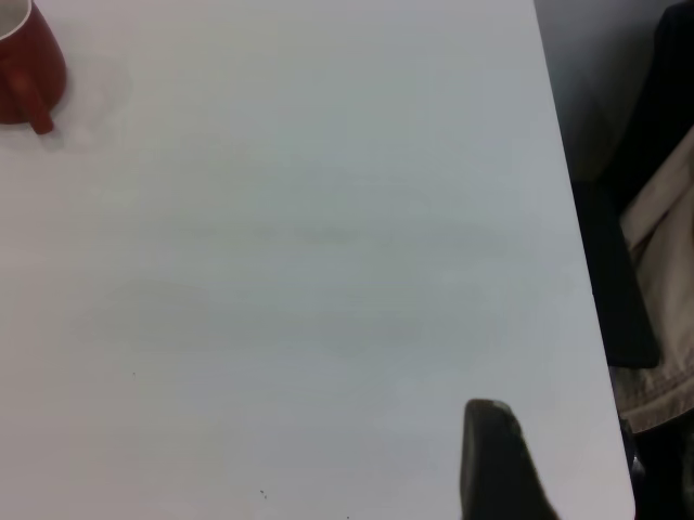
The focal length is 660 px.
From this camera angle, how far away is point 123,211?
543 mm

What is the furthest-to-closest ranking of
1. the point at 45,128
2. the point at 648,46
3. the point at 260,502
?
the point at 648,46 > the point at 45,128 > the point at 260,502

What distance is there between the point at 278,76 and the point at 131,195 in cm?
18.4

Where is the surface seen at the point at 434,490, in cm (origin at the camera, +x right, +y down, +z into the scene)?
(6.3, 15.2, 44.8)

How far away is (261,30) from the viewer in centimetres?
65.8

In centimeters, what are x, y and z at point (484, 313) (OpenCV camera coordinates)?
(11.2, 3.8, 51.7)

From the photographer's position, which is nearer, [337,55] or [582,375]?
[582,375]

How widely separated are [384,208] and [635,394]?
43.8cm

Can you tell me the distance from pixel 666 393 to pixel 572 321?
1.060 feet

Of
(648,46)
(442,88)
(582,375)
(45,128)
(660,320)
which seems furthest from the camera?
(648,46)

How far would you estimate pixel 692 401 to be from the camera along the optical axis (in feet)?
2.392

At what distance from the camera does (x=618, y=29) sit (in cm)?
92.0

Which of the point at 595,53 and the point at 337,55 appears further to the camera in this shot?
the point at 595,53

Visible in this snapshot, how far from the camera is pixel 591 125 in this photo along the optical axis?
3.535 ft

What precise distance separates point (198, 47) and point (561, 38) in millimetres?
548

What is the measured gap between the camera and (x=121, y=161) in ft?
1.861

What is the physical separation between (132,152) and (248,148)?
3.90 inches

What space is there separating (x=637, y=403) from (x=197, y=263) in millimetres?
559

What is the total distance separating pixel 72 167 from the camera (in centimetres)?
56.1

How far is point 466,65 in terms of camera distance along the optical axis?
65.3 centimetres

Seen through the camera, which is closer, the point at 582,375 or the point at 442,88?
the point at 582,375

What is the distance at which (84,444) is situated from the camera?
0.449 meters

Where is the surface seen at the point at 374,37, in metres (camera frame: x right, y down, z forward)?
(0.034, -0.229, 0.664)
